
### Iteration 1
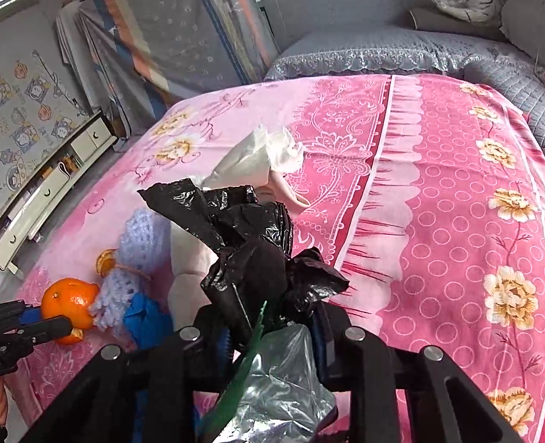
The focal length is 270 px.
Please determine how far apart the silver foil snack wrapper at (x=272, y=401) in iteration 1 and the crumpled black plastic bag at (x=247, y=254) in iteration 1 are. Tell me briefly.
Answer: Roughly 5.7 centimetres in a straight line.

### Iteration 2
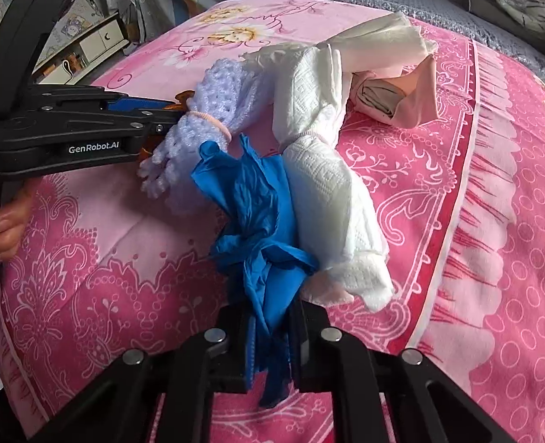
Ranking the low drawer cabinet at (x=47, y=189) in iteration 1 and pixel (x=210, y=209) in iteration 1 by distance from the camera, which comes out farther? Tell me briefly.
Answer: The low drawer cabinet at (x=47, y=189) in iteration 1 is deeper.
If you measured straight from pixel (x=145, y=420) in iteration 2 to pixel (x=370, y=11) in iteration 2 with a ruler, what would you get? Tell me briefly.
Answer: It comes to 51.9 centimetres.
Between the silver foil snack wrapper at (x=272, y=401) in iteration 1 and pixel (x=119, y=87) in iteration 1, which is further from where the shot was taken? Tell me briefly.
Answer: That's pixel (x=119, y=87) in iteration 1.
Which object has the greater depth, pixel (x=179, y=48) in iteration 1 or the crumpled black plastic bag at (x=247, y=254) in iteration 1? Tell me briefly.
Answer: Pixel (x=179, y=48) in iteration 1 is the more distant one.
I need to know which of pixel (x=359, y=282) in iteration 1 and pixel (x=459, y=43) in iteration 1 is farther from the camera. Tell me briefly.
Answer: Pixel (x=459, y=43) in iteration 1 is deeper.
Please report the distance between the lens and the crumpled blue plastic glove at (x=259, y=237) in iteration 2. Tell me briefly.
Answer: Roughly 10.4 centimetres.
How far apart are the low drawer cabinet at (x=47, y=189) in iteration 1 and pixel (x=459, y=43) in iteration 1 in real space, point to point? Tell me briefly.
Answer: 333.7 centimetres or so.
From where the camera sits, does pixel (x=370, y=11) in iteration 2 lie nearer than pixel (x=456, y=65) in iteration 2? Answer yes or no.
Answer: No
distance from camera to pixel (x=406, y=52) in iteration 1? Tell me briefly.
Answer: Pixel (x=406, y=52) in iteration 1 sits about 88.9 centimetres away.
